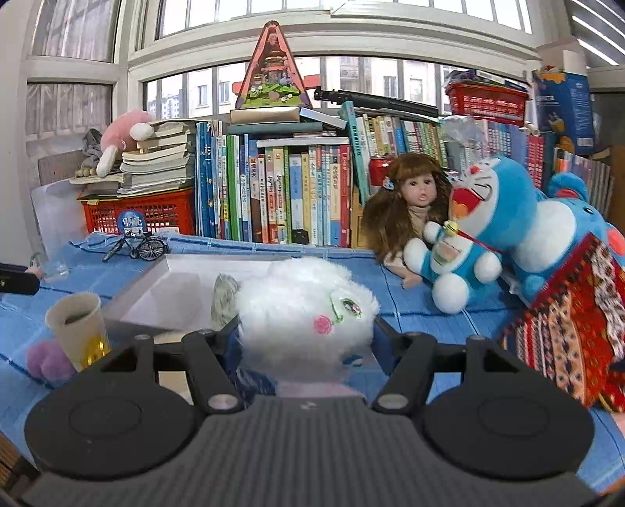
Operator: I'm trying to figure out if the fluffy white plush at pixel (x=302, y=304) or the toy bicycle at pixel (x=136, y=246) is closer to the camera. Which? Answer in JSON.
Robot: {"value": "fluffy white plush"}
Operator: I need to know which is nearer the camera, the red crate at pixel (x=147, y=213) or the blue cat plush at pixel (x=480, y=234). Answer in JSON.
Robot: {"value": "blue cat plush"}
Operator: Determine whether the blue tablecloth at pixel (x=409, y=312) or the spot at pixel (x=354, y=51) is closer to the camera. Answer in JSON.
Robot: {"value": "blue tablecloth at pixel (x=409, y=312)"}
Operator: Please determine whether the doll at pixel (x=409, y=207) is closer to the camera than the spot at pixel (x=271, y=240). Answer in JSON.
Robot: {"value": true}
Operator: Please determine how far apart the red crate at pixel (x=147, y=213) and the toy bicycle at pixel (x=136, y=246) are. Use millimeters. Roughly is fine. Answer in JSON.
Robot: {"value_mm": 87}
